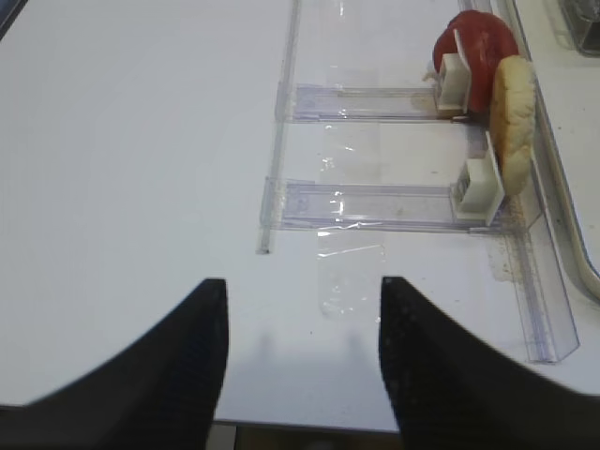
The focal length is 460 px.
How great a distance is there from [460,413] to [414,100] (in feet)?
1.12

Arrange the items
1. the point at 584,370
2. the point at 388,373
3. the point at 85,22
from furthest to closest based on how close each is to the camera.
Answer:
the point at 85,22, the point at 584,370, the point at 388,373

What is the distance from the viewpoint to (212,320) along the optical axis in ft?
0.33

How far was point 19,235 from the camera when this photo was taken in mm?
327

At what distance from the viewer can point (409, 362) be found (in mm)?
94

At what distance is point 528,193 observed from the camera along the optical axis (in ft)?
1.04

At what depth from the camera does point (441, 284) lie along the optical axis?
0.29 metres

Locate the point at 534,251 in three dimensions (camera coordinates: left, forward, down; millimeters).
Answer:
(-150, 296, 31)

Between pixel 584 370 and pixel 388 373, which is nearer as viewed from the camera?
pixel 388 373

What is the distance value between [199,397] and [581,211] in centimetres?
30.3

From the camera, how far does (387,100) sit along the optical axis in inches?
15.00

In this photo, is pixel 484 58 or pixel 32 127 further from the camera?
pixel 32 127

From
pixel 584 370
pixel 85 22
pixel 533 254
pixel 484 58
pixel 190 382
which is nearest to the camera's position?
pixel 190 382

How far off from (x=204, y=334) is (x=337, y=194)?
24.3cm

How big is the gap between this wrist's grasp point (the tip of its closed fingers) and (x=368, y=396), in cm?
16.0

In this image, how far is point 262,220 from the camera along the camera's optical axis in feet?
1.06

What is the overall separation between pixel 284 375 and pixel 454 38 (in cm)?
26.6

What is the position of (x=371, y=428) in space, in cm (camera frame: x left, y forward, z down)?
(-3.8, 24.7, 12.0)

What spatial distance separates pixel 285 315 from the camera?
0.929ft

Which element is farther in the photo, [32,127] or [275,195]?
[32,127]

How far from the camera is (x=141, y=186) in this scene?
345 millimetres

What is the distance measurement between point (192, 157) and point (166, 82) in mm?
94

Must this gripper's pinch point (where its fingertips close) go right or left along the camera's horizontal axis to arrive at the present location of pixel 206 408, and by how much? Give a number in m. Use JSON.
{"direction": "left", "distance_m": 0.021}

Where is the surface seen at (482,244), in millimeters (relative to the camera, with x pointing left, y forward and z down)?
(-119, 303, 27)

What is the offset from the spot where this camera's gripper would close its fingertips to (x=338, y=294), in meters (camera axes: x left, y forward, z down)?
(-0.023, 0.168, 0.030)

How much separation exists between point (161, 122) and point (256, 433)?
248mm

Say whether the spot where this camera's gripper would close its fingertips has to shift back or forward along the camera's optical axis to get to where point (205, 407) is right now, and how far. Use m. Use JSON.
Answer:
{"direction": "back", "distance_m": 0.023}
